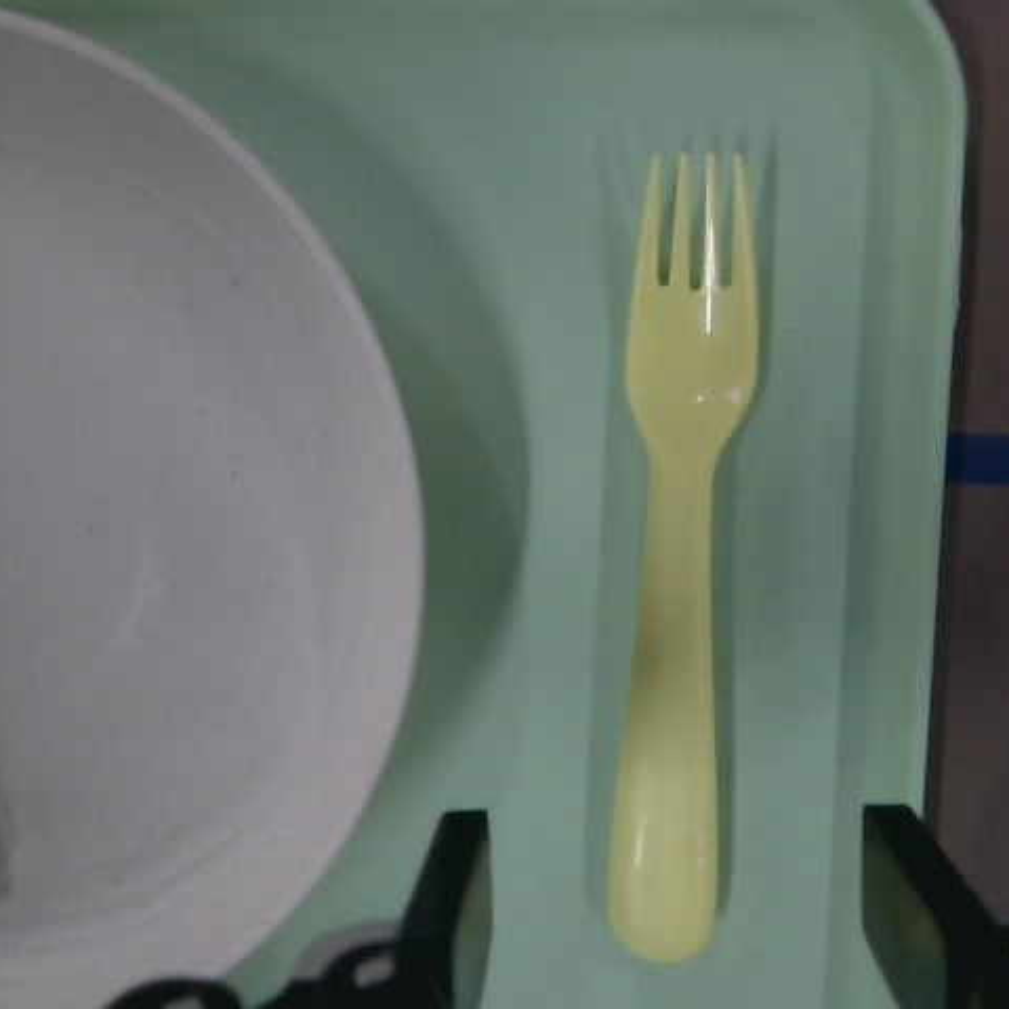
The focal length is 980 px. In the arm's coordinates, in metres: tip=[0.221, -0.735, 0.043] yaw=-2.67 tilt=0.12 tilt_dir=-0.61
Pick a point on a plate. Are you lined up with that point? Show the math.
Plate: pixel (173, 541)
Going straight down, the gripper lands at: (672, 794)
Gap right in the image ≈ -0.102 m
Gap up in the image ≈ 0.053 m
Image right, in the arm's axes = (cos(yaw), sin(yaw)) = (cos(-2.67), sin(-2.67)) = (-0.891, -0.454)
Image up, in the arm's axes = (-sin(yaw), cos(yaw)) = (0.454, -0.891)
Move = gap right * image right + gap up * image up = -0.102 * (-0.891, -0.454) + 0.053 * (0.454, -0.891) = (0.115, -0.001) m
New position = tip + move = (0.221, -0.735) + (0.115, -0.001) = (0.336, -0.736) m
Length of the move = sqrt(0.115^2 + (-0.001)^2) = 0.115 m
Lined up (within 0.02 m)? 0.115 >= 0.02, so no
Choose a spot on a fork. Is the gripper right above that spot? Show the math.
Fork: pixel (692, 331)
Going straight down, the gripper lands at: (672, 794)
Gap right in the image ≈ 0.006 m
Gap up in the image ≈ 0.093 m
Image right, in the arm's axes = (cos(yaw), sin(yaw)) = (cos(-2.67), sin(-2.67)) = (-0.891, -0.454)
Image up, in the arm's axes = (-sin(yaw), cos(yaw)) = (0.454, -0.891)
Move = gap right * image right + gap up * image up = 0.006 * (-0.891, -0.454) + 0.093 * (0.454, -0.891) = (0.037, -0.086) m
New position = tip + move = (0.221, -0.735) + (0.037, -0.086) = (0.258, -0.821) m
Length of the move = sqrt(0.037^2 + (-0.086)^2) = 0.094 m
Lined up (within 0.02 m)? 0.094 >= 0.02, so no
